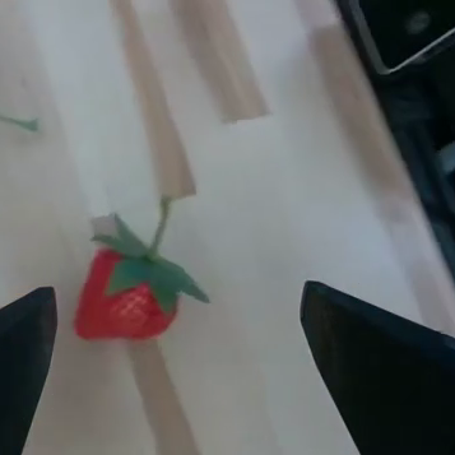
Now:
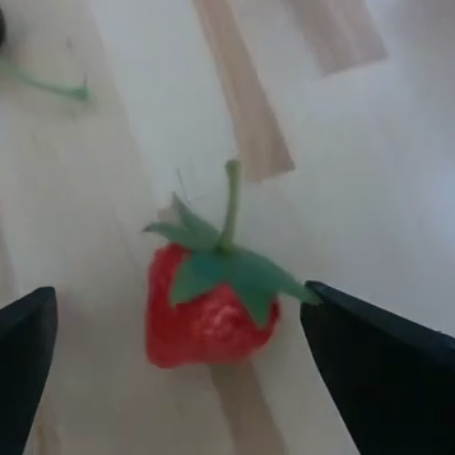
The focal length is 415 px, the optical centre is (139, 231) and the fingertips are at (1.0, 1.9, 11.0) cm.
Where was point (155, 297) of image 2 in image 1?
[91, 289]
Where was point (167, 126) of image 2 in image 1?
[101, 155]
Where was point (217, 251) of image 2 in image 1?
[144, 259]
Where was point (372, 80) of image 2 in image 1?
[260, 131]
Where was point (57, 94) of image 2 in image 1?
[12, 124]
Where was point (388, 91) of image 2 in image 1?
[269, 139]
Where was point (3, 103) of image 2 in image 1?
out of view
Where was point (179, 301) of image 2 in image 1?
[110, 293]
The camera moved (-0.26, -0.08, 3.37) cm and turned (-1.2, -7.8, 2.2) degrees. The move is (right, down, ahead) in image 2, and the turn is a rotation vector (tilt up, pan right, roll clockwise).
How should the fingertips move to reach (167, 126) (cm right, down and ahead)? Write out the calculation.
Same point in image 1: (101, 155)
Lens distortion: small
Without the rotation = (101, 155) rotated by (1.2, 7.8, -2.2) degrees = (155, 147)
Disparity in y = 147 - 126 = 21 px
Pixels from centre = 147 - 231 = -84 px
Depth = (focal length * move down - pixels from centre * move ahead) / disparity = (415 * (-0.08) - (-84) * 3.37) / 21 = (-33.2 - (-283.08)) / 21 = 249.88 / 21 = 11.9 cm
Right of the camera = (x - centre x) * depth / focal length = (167 - 139) * 11.9 / 415 = 0.8 cm
Down from the camera = (y - centre y) * depth / focal length = (126 - 231) * 11.9 / 415 = -3.0 cm
From the fingertips = (right, down, depth) - fingertips = (0.8, -3.0, 11.9) - (1.0, 1.9, 11.0) = (-0.2, -4.9, 0.9) cm
Is that point where the fingertips would close? no
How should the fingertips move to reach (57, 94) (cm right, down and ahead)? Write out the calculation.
Same point in image 1: (12, 124)
Lens distortion: small
Without the rotation = (12, 124) rotated by (1.2, 7.8, -2.2) degrees = (67, 122)
Disparity in y = 122 - 94 = 28 px
Pixels from centre = 122 - 231 = -109 px
Depth = (focal length * move down - pixels from centre * move ahead) / disparity = (415 * (-0.08) - (-109) * 3.37) / 28 = (-33.2 - (-367.33)) / 28 = 334.13 / 28 = 11.9 cm
Right of the camera = (x - centre x) * depth / focal length = (57 - 139) * 11.9 / 415 = -2.4 cm
Down from the camera = (y - centre y) * depth / focal length = (94 - 231) * 11.9 / 415 = -3.9 cm
From the fingertips = (right, down, depth) - fingertips = (-2.4, -3.9, 11.9) - (1.0, 1.9, 11.0) = (-3.4, -5.8, 0.9) cm
Is that point where the fingertips would close? no
